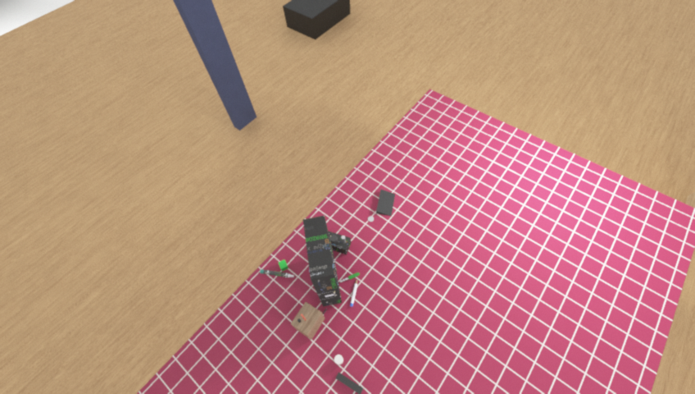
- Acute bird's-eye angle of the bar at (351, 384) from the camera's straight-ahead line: 55 deg
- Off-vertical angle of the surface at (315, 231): 90 deg
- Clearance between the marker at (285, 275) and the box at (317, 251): 2.8 inches
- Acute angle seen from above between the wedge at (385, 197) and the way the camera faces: 17 deg
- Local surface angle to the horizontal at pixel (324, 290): 90 deg
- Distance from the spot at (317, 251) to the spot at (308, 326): 9.2 inches
